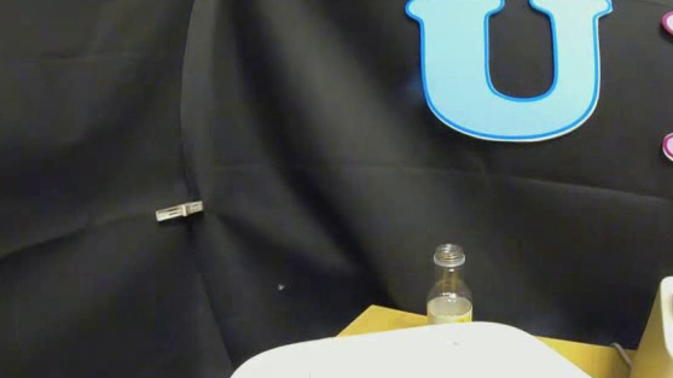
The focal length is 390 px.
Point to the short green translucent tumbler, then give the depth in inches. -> no short green translucent tumbler visible
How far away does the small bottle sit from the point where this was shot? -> about 17.1 inches
